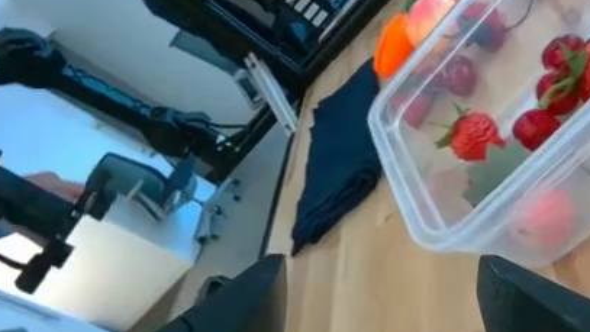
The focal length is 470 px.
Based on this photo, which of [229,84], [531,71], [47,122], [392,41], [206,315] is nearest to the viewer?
[206,315]

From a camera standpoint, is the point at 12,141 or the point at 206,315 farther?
the point at 12,141

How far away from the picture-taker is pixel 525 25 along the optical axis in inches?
11.49

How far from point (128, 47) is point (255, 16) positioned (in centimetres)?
366.2

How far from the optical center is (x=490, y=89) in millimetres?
306

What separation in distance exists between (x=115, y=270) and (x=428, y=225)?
4645 mm

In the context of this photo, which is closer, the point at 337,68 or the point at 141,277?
the point at 337,68

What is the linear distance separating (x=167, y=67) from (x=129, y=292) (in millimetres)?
2086

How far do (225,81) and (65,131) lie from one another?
1588 millimetres

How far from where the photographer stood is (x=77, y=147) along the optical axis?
4.45 meters

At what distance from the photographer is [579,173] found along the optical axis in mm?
176

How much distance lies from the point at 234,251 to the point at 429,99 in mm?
3803

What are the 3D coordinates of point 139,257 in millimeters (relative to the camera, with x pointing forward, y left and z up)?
(4405, 1382, -828)

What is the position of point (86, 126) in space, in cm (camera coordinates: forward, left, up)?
(458.9, 188.6, 34.8)

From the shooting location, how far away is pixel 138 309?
4.61 meters

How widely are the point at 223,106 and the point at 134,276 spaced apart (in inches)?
70.21

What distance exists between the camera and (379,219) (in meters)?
0.38

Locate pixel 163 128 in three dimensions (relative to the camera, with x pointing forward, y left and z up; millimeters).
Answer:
(913, 240, 68)

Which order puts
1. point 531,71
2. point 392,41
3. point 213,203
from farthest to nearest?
point 213,203
point 392,41
point 531,71

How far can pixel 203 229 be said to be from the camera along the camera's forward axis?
4.91 meters

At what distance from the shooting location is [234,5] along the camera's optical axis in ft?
2.57

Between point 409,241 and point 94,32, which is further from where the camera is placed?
point 94,32

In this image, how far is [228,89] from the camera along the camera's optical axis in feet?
13.18
